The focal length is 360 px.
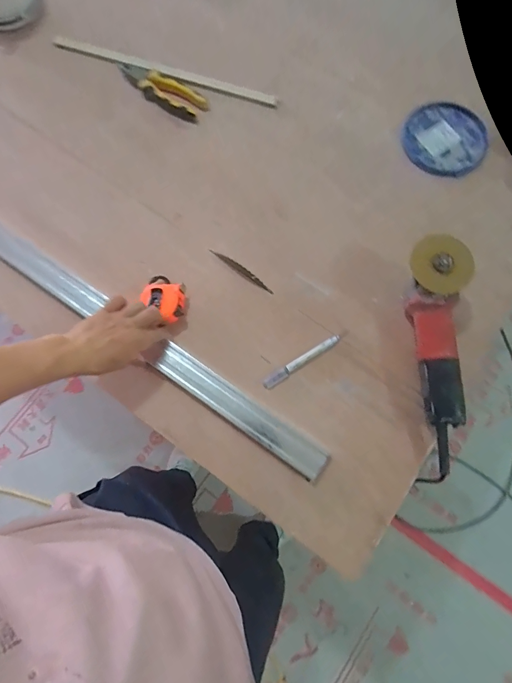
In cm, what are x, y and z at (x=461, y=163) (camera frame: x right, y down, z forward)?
(38.5, -33.3, 68.0)

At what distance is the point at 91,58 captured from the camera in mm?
712

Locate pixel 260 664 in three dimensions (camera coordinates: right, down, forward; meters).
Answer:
(0.006, 0.487, 0.547)

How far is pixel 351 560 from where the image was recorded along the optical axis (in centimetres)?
50.1

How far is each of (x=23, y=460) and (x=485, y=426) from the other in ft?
5.291

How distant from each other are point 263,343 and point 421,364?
263 millimetres

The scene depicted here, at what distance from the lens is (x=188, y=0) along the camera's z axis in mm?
847

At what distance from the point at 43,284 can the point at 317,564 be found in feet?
3.594

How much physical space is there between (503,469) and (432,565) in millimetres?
405

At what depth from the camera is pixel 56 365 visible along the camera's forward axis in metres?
0.448

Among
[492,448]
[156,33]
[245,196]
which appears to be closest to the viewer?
[245,196]

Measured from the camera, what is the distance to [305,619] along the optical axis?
113.8 cm

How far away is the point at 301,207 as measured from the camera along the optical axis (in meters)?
0.689

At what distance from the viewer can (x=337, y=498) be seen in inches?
20.60

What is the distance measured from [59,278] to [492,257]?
720 millimetres

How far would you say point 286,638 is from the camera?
3.708 feet

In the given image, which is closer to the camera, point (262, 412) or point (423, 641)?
point (262, 412)

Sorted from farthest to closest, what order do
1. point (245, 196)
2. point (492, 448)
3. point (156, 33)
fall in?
point (492, 448) → point (156, 33) → point (245, 196)

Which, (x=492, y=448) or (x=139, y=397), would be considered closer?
(x=139, y=397)

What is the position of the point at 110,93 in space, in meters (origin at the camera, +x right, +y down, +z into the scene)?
(-0.283, -0.483, 0.707)

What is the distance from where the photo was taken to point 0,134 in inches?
28.62

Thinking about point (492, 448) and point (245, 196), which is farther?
point (492, 448)

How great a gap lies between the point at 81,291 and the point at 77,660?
522mm
